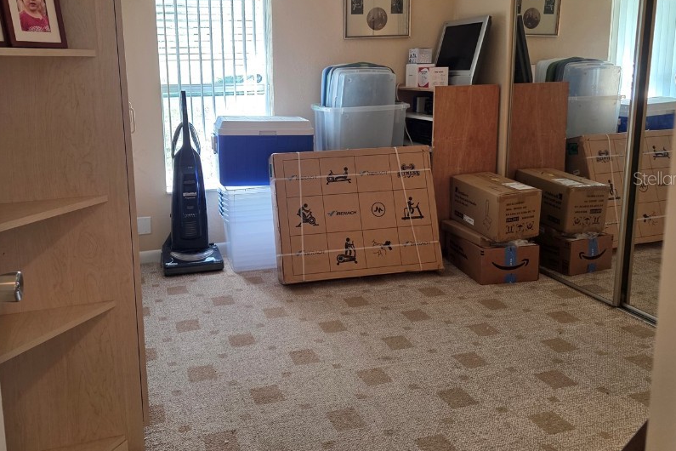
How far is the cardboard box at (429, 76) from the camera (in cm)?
377.7
